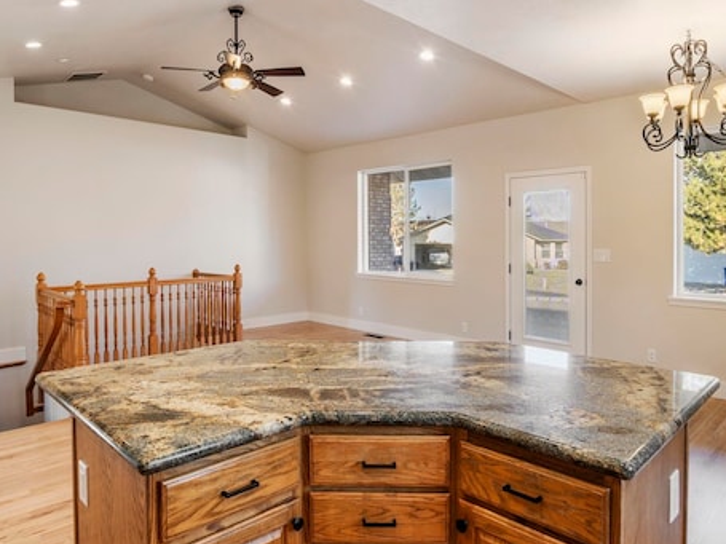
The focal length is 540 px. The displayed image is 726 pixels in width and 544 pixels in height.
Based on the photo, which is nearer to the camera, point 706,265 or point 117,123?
point 706,265

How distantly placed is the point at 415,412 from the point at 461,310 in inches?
215

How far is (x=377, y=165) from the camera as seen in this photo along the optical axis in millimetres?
7898

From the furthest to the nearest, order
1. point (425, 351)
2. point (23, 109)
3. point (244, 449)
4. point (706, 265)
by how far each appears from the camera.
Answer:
point (23, 109) > point (706, 265) > point (425, 351) > point (244, 449)

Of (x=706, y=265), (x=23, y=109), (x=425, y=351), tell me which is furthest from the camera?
(x=23, y=109)

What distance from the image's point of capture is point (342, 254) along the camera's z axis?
8520 mm

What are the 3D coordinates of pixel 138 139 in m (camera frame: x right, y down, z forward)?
(-3.00, -1.76, 7.06)

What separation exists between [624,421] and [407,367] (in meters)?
0.79

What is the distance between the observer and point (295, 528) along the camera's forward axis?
1496mm

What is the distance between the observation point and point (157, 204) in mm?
7258

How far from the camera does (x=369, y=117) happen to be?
23.0ft

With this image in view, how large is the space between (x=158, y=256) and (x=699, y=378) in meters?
6.72

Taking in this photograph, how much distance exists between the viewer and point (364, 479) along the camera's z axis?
1519 mm

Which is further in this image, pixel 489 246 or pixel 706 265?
pixel 489 246

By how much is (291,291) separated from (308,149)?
7.74 feet

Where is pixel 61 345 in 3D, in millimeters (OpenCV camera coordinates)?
(-2771, 674, 4822)

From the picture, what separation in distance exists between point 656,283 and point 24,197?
686cm

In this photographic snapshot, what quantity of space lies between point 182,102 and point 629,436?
7.86m

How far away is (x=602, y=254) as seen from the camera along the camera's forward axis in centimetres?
556

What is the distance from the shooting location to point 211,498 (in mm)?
1305

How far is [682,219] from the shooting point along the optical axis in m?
5.07

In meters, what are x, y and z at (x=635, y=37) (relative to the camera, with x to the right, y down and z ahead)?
(1.96, -1.69, 3.94)
